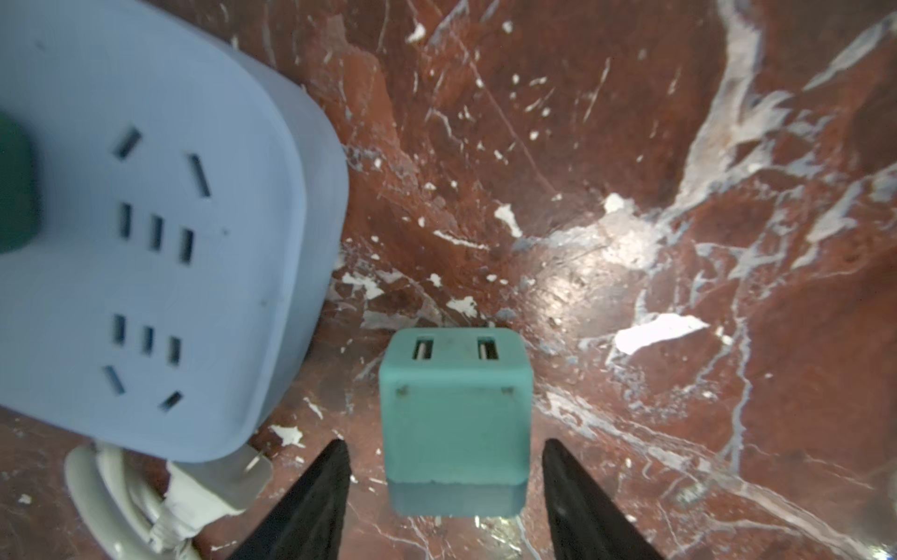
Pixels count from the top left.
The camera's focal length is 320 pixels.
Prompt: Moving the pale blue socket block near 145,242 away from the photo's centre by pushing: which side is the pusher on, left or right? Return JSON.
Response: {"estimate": "right"}

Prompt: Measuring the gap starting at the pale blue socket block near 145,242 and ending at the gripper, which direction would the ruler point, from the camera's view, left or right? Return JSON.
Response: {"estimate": "right"}

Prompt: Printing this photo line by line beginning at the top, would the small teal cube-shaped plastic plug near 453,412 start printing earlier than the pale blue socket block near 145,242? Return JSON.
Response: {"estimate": "no"}

